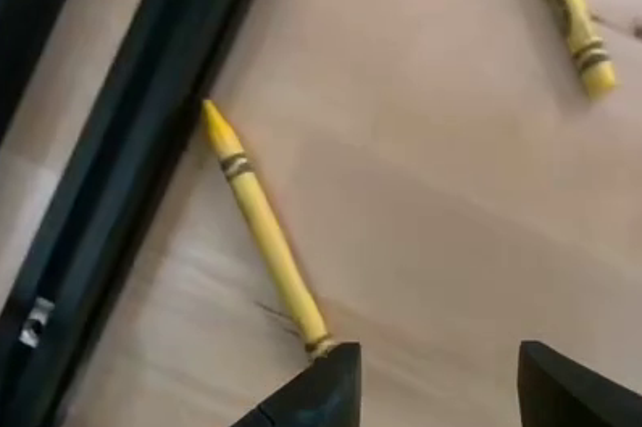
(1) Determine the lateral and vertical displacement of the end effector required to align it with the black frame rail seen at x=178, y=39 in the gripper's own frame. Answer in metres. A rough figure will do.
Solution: 0.07 meters left, then 0.07 meters up
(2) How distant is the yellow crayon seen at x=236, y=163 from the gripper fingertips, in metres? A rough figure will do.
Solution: approx. 0.09 meters
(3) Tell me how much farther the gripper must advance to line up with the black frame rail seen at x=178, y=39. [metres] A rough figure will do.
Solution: approx. 0.07 meters
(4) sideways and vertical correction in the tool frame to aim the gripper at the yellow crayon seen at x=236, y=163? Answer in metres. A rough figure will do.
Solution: 0.06 meters left, then 0.03 meters up
